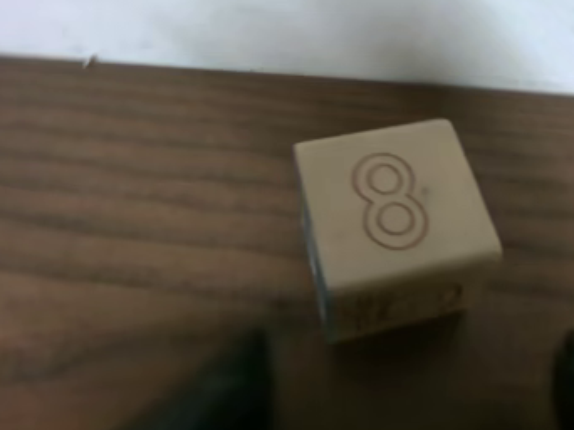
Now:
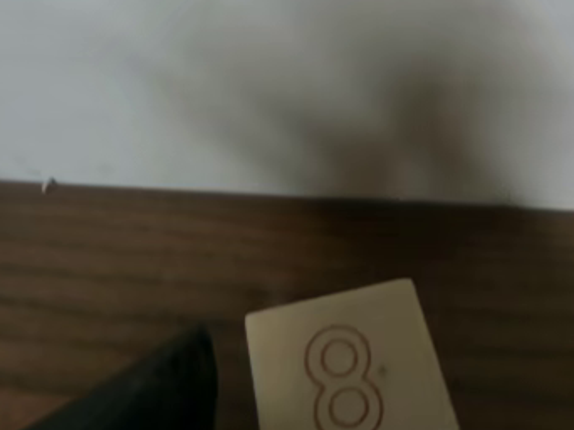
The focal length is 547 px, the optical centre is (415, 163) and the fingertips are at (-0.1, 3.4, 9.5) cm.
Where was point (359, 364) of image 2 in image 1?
[404, 185]
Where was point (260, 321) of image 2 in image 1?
[310, 149]
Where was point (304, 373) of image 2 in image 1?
[353, 191]
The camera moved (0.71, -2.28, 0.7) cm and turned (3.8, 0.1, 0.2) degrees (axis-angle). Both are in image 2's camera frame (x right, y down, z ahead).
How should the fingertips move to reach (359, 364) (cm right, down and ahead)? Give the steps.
In image 1: (404, 185)
Lens distortion: small
With the camera's turn undone = (404, 185) rotated by (-3.8, -0.1, -0.2) degrees = (403, 222)
Shift in y = 222 - 364 = -142 px
Pixels from centre = 222 - 163 = 59 px
Depth = (focal length * move down - pixels from centre * move ahead) / shift = (547 * (-2.28) - 59 * 0.7) / (-142) = (-1247.16 - 41.3) / (-142) = -1288.46 / (-142) = 9.1 cm
Right of the camera = (x - centre x) * depth / focal length = (359 - 415) * 9.1 / 547 = -0.9 cm
Down from the camera = (y - centre y) * depth / focal length = (364 - 163) * 9.1 / 547 = 3.3 cm
Offset = (right, down, depth) - fingertips = (-0.9, 3.3, 9.1) - (-0.1, 3.4, 9.5) = (-0.8, -0.1, -0.4) cm
Between the fingers? yes
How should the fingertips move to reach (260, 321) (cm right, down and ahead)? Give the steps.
In image 1: (310, 149)
Lens distortion: small
With the camera's turn undone = (310, 149) rotated by (-3.8, -0.1, -0.2) degrees = (309, 186)
Shift in y = 186 - 321 = -135 px
Pixels from centre = 186 - 163 = 23 px
Depth = (focal length * move down - pixels from centre * move ahead) / shift = (547 * (-2.28) - 23 * 0.7) / (-135) = (-1247.16 - 16.1) / (-135) = -1263.26 / (-135) = 9.4 cm
Right of the camera = (x - centre x) * depth / focal length = (260 - 415) * 9.4 / 547 = -2.7 cm
Down from the camera = (y - centre y) * depth / focal length = (321 - 163) * 9.4 / 547 = 2.7 cm
Offset = (right, down, depth) - fingertips = (-2.7, 2.7, 9.4) - (-0.1, 3.4, 9.5) = (-2.6, -0.7, -0.1) cm
Between the fingers? maybe
